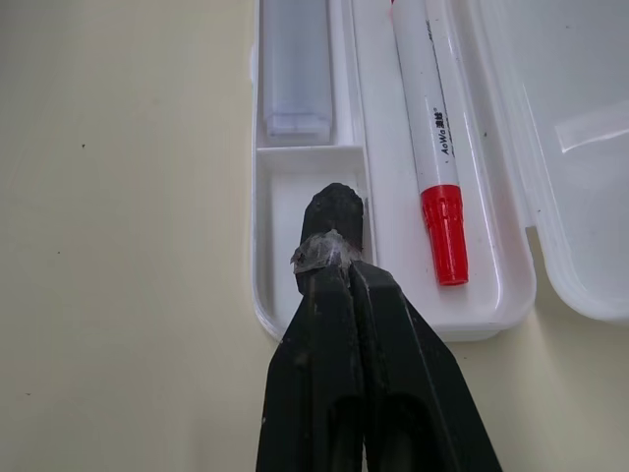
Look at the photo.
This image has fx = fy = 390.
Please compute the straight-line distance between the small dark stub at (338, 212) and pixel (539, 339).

Approx. 81 millimetres

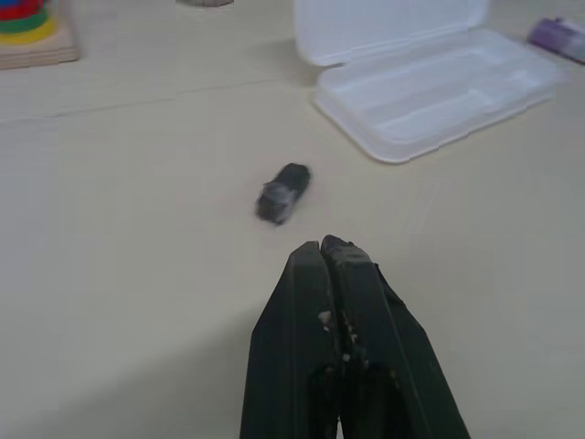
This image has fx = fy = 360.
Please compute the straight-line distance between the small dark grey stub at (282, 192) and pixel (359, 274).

Approx. 114 millimetres

